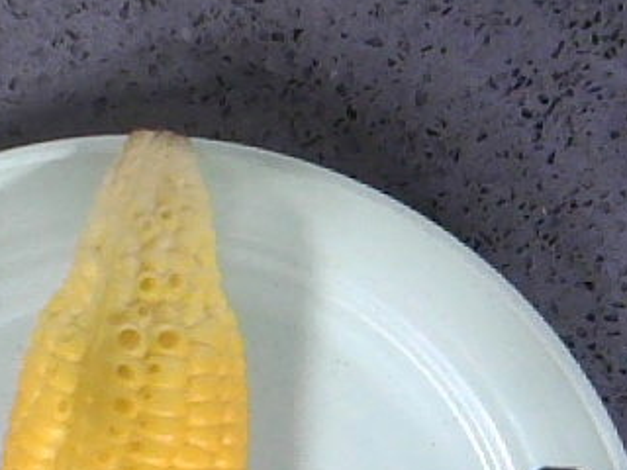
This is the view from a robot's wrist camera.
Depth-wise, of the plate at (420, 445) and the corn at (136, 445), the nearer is the corn.
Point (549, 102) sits 0.21 meters from the camera.
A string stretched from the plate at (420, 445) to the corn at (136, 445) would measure 0.07 meters.
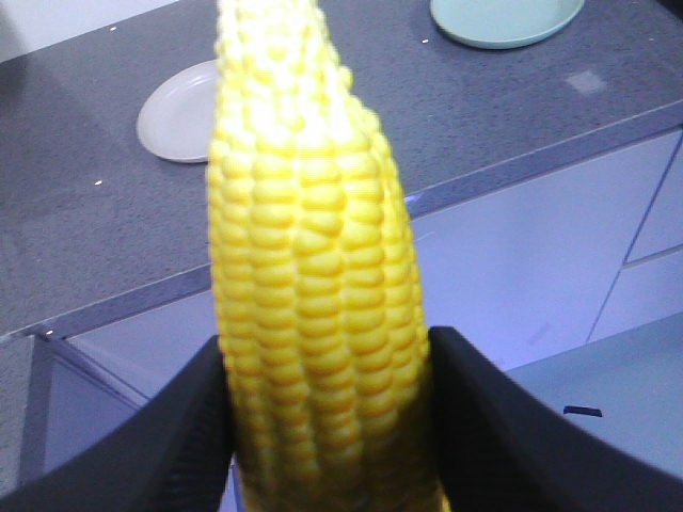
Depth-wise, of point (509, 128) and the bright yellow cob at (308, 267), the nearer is the bright yellow cob at (308, 267).
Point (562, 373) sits 1.16 meters from the camera.
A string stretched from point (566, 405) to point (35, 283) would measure 1.03 meters.
